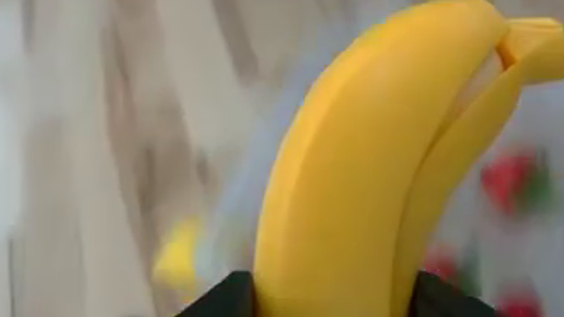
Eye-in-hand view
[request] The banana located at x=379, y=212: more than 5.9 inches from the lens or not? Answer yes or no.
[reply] No.
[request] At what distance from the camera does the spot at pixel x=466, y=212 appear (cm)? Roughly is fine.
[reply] Estimated at 30 centimeters.
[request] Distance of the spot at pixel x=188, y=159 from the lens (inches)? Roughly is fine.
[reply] That's 15 inches.
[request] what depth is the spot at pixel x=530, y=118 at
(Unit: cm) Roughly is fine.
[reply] 32 centimeters.
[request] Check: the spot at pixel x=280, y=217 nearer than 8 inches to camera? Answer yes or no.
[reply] Yes.
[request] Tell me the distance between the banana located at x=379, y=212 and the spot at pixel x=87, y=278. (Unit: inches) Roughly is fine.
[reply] Straight line: 12 inches.
